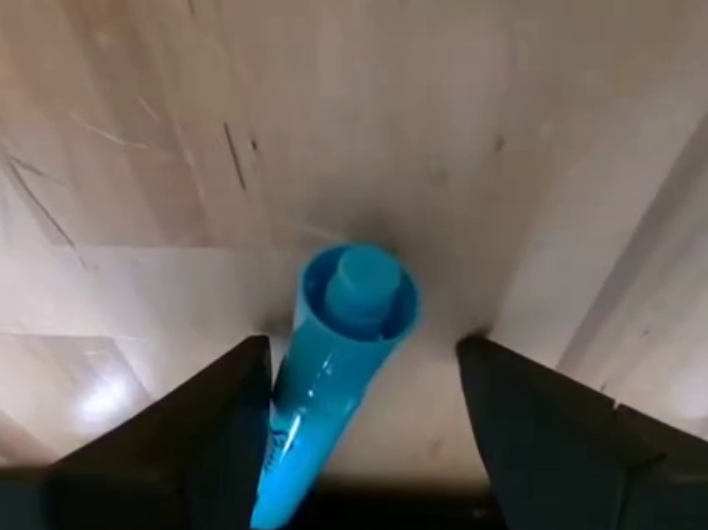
pixel (409, 372) depth (centimeters)	11.3
range to the blue marker at pixel (328, 380) (centimeters)	8.7
distance from camera to pixel (439, 420) (centimeters)	13.0
proximity winner pixel (121, 390) vs pixel (213, 157)	pixel (213, 157)
